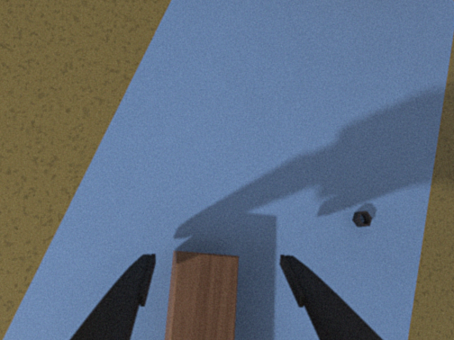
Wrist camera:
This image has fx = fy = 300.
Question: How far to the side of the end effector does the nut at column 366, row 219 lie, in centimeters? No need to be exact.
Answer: 10 cm to the right, more or less.

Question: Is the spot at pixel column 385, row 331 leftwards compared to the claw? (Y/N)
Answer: N

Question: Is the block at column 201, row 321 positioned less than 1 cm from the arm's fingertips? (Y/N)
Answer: N

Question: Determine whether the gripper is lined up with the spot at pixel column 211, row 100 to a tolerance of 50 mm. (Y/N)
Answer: N

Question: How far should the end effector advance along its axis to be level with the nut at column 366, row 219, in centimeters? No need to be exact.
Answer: I'd say 4 cm.

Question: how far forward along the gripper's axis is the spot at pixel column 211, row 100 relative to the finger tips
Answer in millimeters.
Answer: Approx. 63 mm.

